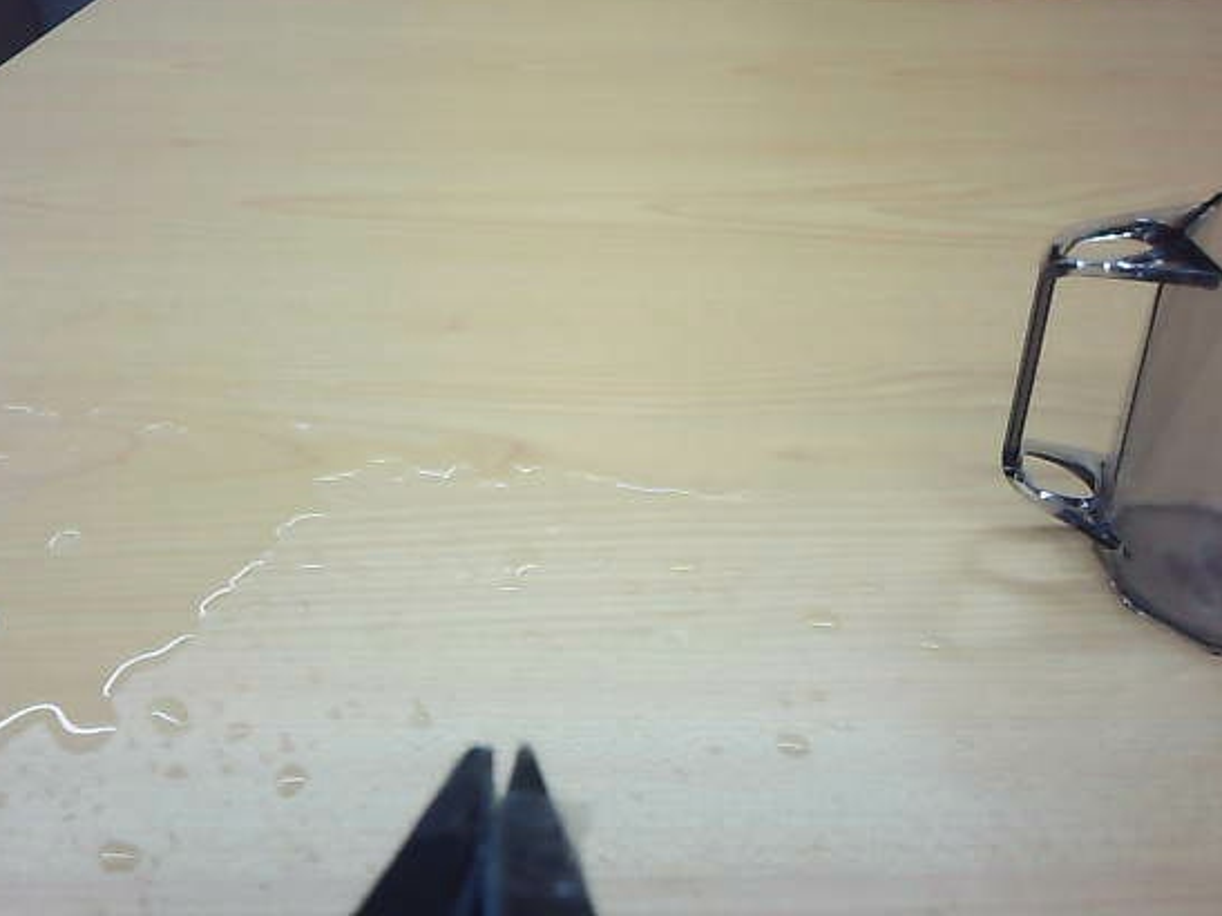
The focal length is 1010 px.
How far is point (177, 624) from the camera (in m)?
0.277
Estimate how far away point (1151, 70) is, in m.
0.670
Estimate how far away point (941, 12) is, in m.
0.775
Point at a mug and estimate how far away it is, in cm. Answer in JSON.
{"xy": [1185, 434], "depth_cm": 25.0}
